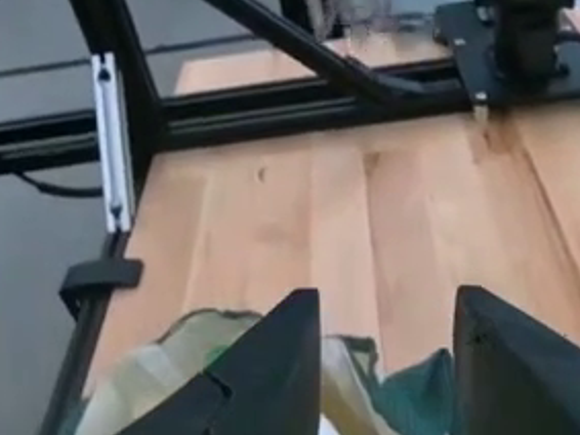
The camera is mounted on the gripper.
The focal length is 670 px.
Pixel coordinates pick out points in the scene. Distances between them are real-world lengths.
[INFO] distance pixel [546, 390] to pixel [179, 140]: 0.587 m
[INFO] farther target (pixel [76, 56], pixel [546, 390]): pixel [76, 56]
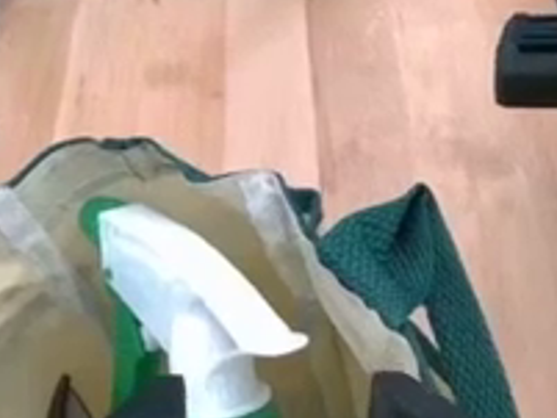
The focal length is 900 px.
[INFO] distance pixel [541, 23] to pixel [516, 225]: 0.092 m
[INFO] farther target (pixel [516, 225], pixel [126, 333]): pixel [516, 225]
